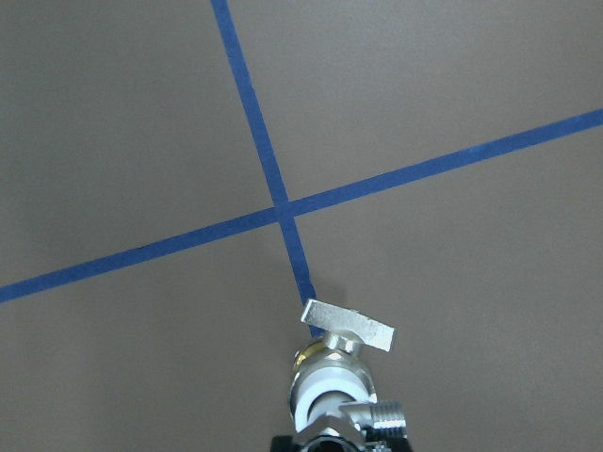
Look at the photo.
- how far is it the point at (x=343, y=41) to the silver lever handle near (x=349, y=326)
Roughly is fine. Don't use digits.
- Eighteen centimetres
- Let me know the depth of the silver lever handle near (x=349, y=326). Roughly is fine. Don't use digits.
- Twenty-two centimetres
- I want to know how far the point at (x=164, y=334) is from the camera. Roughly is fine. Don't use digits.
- Twenty-eight centimetres
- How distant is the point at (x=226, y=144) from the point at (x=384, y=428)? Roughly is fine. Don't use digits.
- Twenty centimetres
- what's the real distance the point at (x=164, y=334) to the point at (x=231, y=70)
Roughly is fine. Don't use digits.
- Eighteen centimetres
